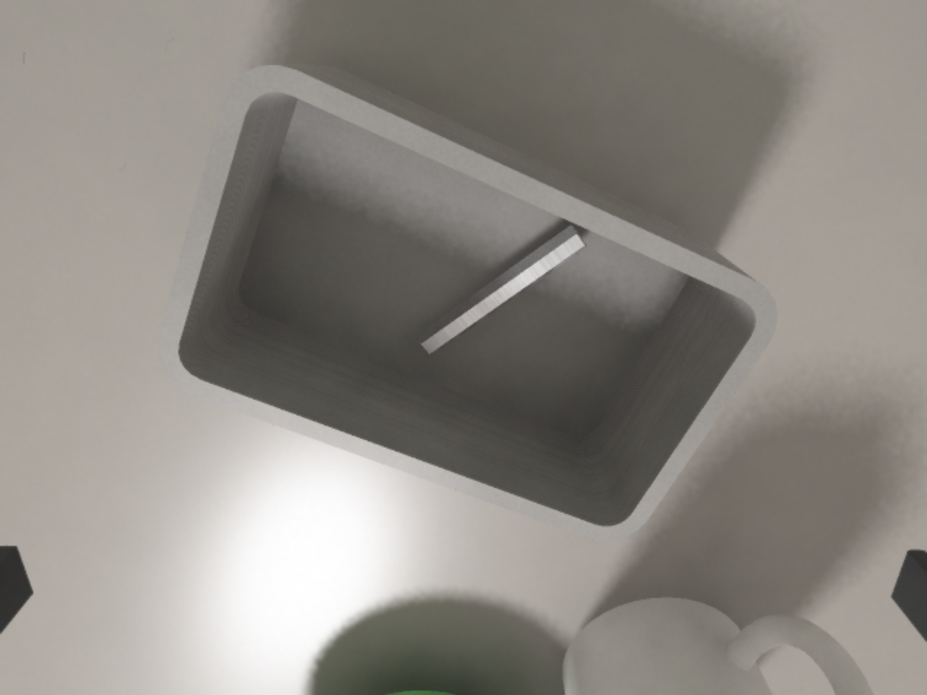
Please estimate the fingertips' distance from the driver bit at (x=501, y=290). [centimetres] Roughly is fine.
12 cm.

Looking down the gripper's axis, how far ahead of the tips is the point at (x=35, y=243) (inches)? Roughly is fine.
5 in.

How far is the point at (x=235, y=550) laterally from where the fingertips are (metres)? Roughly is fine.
0.09 m to the left.

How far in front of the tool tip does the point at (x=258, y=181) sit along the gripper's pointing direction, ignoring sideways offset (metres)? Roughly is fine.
0.11 m.

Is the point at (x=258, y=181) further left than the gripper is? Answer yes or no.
Yes.

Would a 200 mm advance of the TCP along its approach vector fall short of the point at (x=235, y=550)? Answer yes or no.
No.

